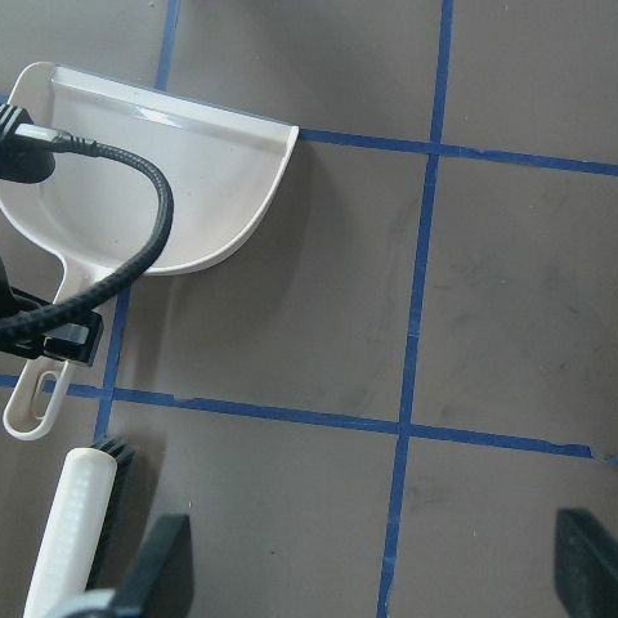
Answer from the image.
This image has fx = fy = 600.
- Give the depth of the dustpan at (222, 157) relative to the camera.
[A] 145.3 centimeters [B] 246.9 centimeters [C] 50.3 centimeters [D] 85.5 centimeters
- C
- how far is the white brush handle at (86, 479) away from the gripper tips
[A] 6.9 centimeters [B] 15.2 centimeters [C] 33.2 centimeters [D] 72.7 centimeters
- C
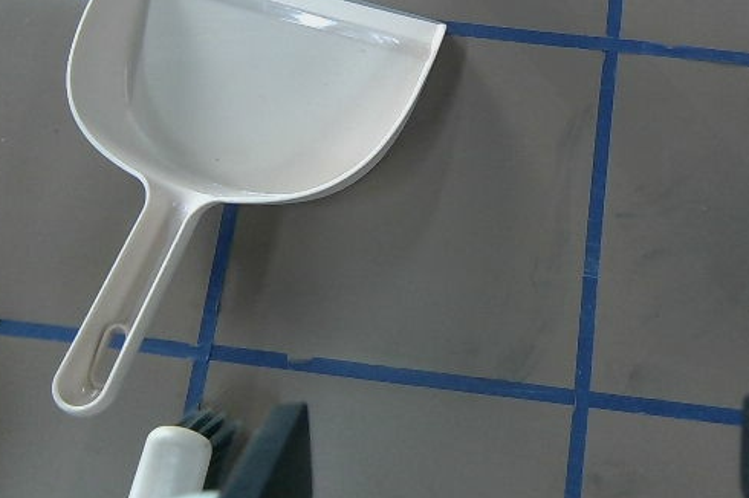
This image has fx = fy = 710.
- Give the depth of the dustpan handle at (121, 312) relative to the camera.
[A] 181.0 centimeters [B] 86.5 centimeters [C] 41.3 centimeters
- C
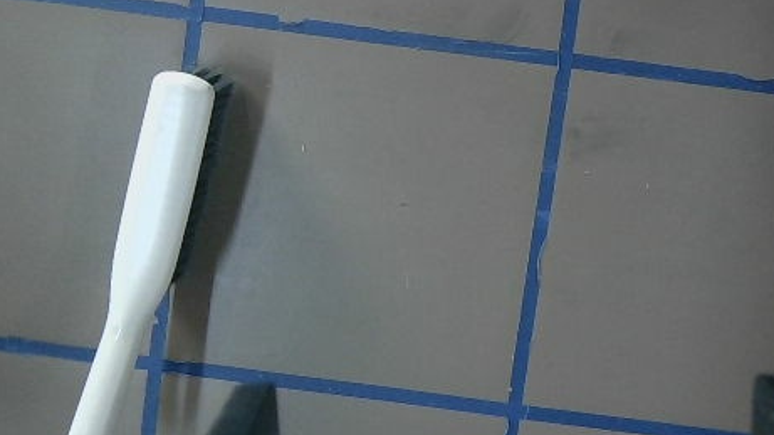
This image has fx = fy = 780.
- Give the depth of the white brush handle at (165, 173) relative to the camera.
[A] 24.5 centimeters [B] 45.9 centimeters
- B
